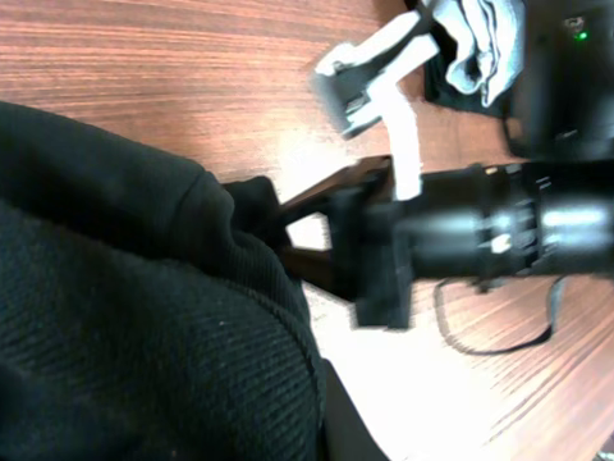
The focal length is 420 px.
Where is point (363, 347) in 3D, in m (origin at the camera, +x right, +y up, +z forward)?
(0.046, -0.095, 0.337)

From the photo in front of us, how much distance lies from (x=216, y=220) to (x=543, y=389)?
50.6 centimetres

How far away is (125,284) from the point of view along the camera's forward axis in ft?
0.244

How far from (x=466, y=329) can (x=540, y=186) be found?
26.8 cm

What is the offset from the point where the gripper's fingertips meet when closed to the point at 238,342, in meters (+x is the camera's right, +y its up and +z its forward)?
(-0.011, 0.014, -0.022)

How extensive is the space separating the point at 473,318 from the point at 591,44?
32.5 cm

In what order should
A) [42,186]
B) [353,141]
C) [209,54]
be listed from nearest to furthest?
1. [42,186]
2. [209,54]
3. [353,141]

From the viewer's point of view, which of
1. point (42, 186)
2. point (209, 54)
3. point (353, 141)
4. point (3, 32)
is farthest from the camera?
point (353, 141)

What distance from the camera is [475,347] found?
1.390ft

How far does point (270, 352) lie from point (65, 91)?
8.44 inches

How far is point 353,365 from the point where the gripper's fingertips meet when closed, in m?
0.249

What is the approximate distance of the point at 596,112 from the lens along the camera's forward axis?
0.156 meters

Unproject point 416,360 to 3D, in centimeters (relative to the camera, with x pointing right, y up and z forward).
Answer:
(9.8, -11.7, 37.2)

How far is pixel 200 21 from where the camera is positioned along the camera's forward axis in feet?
0.870

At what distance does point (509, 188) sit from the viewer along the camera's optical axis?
0.187m

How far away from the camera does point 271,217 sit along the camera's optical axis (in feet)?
0.767

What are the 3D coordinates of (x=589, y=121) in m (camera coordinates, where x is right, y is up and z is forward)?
(0.109, 0.042, 0.159)

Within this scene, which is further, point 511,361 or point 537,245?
point 511,361

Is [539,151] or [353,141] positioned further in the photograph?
[353,141]

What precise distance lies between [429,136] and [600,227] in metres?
0.233

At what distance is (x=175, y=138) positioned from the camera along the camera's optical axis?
0.254 metres

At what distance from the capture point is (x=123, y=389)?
67 millimetres

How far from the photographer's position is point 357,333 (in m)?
0.333

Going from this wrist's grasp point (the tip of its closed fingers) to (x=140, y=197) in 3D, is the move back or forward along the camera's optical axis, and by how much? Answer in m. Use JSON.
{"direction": "forward", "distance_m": 0.063}

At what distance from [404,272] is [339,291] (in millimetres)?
40

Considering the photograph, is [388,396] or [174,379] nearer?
[174,379]

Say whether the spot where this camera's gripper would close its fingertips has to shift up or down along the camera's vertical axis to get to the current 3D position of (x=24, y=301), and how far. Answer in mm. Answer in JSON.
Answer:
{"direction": "up", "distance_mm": 23}
